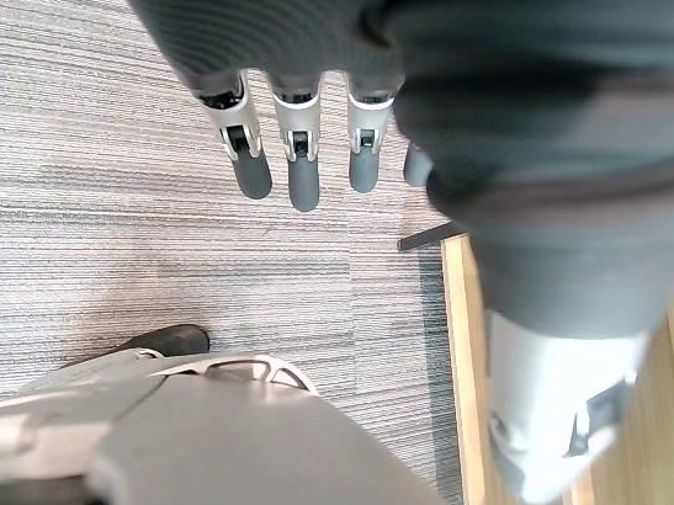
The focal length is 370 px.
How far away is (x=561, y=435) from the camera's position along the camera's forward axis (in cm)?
7.1

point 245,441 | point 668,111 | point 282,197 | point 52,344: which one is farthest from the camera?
point 282,197

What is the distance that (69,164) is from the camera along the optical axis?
1.650ft

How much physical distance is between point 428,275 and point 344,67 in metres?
0.654

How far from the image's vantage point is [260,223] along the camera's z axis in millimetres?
597

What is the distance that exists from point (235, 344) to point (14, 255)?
303 mm

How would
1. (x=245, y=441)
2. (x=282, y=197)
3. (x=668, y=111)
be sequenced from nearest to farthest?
(x=668, y=111)
(x=245, y=441)
(x=282, y=197)

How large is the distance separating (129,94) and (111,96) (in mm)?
25

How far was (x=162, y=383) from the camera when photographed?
0.108m

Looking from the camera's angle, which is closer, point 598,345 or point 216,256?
point 598,345

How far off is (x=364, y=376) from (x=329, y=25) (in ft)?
2.023

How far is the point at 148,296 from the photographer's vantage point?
52.1 cm

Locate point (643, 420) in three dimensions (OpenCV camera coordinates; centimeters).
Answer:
(32.8, 18.0, 40.8)

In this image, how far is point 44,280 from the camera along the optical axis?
47.7cm

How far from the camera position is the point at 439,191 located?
0.074 m

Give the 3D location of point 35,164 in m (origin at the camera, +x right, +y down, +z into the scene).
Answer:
(-0.396, -0.116, 0.487)

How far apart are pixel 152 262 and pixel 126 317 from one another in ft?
0.263

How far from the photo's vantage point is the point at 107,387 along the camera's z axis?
4.38 inches

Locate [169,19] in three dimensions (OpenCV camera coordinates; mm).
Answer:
(-32, -45, 72)

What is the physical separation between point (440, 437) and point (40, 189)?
0.729 meters

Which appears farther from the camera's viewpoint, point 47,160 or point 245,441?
point 47,160

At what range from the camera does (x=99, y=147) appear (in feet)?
1.705

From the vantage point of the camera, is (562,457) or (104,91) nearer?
(562,457)
